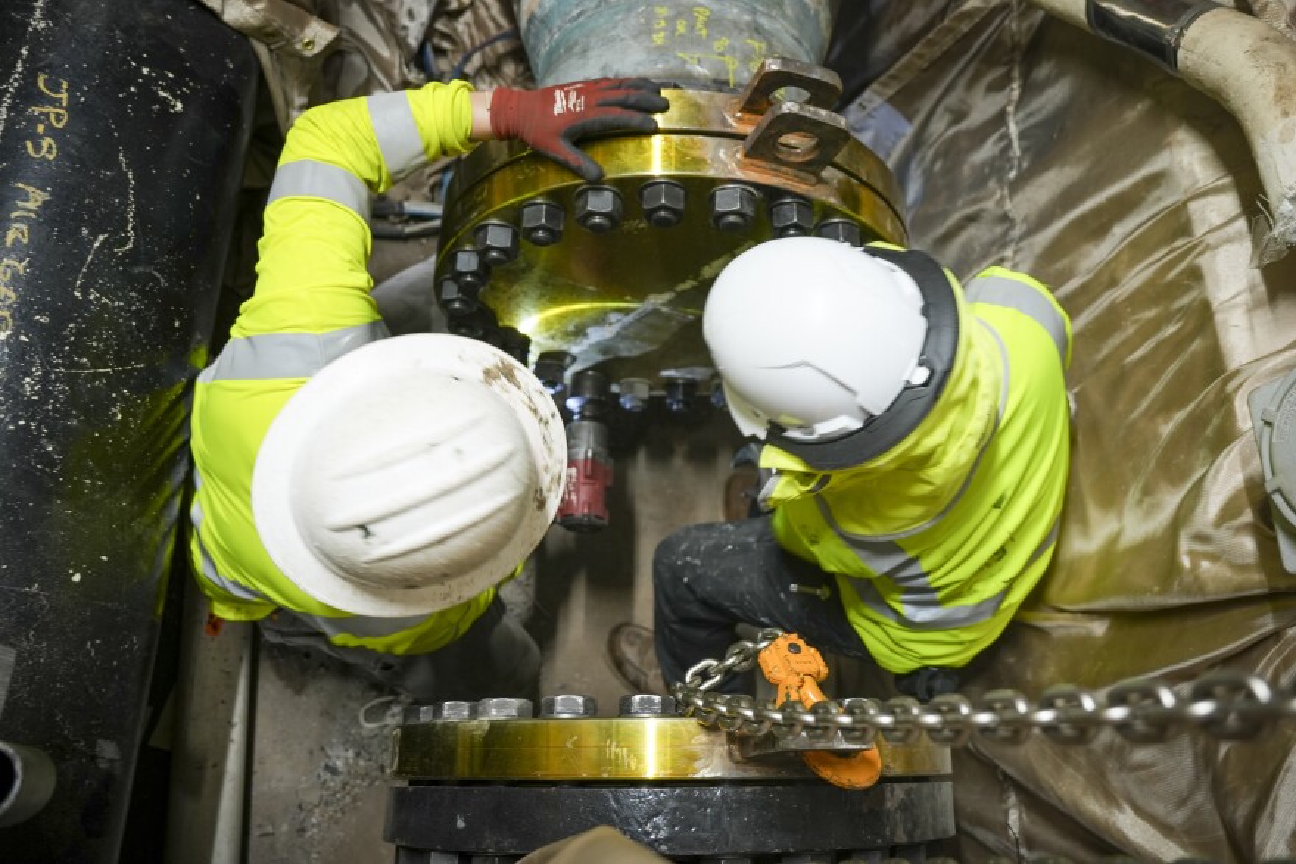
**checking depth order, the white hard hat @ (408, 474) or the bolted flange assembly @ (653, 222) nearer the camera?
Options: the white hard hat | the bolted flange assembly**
the white hard hat

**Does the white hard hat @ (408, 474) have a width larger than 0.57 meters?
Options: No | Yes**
No

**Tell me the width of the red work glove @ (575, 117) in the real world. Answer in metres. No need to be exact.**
0.1 meters

